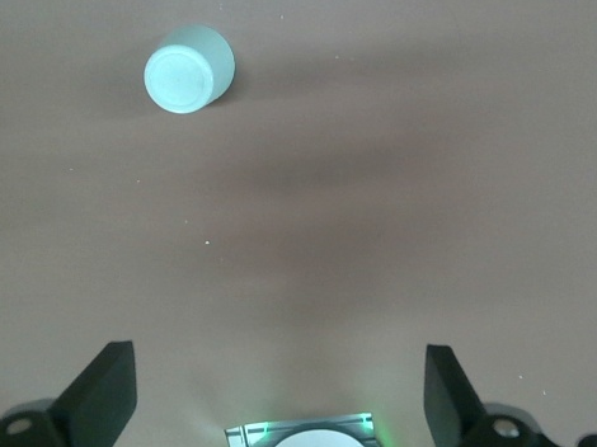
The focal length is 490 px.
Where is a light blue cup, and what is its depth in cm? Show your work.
Location: (189, 73)
Endpoints: (161, 42), (216, 97)
Apparent size = √((216 − 161)² + (97 − 42)²) = 78 px
Actual size ≈ 6.1 cm
Distance from the camera = focal length × actual size / apparent size = 490 × 6.1 / 78 = 38.3 cm
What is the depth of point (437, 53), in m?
0.481
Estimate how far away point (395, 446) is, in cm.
67.6
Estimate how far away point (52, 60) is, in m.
0.470
